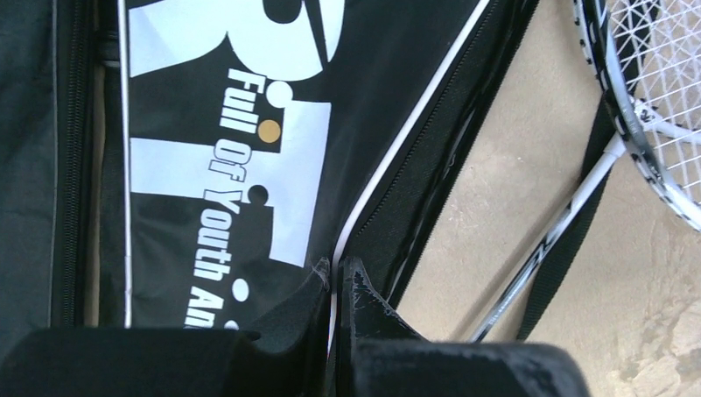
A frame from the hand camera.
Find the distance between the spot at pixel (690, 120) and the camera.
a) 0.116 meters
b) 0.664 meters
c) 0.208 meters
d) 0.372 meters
c
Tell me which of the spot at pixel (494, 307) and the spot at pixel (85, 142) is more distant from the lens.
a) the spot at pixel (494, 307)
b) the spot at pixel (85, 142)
a
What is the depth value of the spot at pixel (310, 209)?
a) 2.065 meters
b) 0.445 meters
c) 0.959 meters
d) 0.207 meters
d
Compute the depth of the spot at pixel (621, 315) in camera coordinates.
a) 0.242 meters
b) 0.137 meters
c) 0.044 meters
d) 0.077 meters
a
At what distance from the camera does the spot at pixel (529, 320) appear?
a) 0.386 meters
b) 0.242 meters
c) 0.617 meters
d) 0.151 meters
b
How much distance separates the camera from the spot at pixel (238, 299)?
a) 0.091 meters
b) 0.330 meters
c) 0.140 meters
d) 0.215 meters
d
